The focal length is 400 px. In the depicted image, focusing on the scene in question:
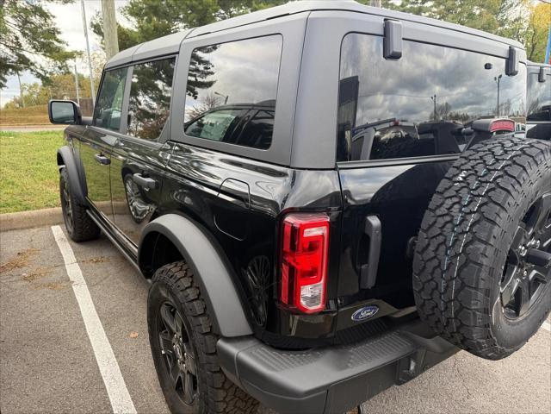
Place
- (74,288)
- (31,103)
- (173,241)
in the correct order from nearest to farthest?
(173,241) → (74,288) → (31,103)

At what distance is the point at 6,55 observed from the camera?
18.4m

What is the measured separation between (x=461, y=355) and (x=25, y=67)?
22.6 meters

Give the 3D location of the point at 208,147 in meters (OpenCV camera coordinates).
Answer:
(-0.34, -0.30, 2.02)

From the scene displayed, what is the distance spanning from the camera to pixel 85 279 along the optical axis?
3.86 meters

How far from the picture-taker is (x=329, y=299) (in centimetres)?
153

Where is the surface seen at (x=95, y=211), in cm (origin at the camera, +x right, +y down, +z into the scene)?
(-178, 5, 391)

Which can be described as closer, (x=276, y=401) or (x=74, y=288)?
(x=276, y=401)

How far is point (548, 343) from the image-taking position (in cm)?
306

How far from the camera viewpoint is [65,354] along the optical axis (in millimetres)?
2740

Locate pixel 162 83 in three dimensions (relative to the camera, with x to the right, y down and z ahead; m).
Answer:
(-0.72, -0.79, 2.53)

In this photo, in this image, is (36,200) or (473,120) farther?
(36,200)

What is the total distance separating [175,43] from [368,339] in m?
2.00

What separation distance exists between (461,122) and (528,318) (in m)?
0.99

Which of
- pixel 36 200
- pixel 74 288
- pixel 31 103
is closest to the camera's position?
pixel 74 288

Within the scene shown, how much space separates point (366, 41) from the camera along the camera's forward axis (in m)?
1.60

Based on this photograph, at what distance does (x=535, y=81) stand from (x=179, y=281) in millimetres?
7427

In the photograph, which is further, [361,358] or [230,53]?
[230,53]

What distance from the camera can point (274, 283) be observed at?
1.53 m

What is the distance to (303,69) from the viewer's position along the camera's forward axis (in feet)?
4.98

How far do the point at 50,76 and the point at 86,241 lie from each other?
747 inches

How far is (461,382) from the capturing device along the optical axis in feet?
8.36

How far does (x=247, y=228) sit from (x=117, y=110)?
2.19 metres
